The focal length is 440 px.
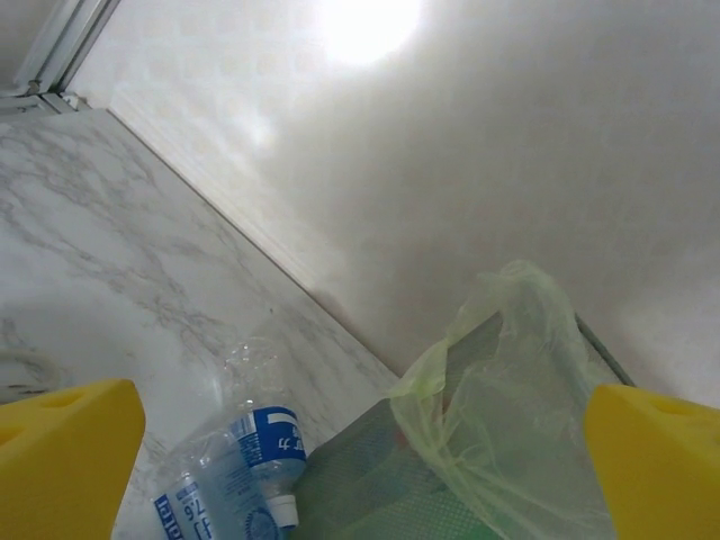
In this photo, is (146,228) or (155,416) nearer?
(155,416)

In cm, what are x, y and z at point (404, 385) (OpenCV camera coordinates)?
(3.4, 8.7, 32.6)

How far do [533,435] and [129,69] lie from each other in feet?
1.970

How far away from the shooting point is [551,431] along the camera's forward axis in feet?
0.732

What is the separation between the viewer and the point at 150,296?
42.9cm

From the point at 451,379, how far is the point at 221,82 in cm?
45.2

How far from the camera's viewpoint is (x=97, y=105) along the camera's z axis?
1.879 ft

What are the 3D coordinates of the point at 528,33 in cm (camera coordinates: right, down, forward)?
(18.5, -25.7, 47.7)

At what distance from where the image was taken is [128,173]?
52.0 centimetres

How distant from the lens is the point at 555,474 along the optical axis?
0.217 metres

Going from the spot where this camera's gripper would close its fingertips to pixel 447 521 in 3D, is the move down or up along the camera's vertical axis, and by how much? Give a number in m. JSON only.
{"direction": "down", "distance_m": 0.125}

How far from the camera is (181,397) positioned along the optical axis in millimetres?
384

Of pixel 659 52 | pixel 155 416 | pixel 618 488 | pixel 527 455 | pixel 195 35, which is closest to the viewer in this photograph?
pixel 618 488

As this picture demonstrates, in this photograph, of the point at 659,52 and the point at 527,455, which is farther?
the point at 659,52

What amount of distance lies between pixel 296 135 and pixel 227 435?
370 millimetres

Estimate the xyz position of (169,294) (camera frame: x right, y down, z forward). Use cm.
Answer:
(-19.4, 2.7, 44.9)

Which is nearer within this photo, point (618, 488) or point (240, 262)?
point (618, 488)

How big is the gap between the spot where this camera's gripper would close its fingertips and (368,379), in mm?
550

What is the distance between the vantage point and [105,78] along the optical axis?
557mm

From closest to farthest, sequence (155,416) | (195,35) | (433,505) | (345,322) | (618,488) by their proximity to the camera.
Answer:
(618,488), (433,505), (155,416), (195,35), (345,322)

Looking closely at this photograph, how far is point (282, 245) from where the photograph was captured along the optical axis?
24.92 inches

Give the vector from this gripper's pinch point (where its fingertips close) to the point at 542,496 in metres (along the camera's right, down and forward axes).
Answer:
(0.092, 0.085, 0.124)

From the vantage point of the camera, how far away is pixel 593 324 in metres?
0.629

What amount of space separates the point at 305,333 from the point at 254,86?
319mm

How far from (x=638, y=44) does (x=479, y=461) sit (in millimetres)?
473

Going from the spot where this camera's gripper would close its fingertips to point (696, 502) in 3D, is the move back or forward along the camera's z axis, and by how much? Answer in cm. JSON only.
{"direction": "back", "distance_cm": 3.0}

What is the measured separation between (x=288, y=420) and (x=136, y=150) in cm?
40.6
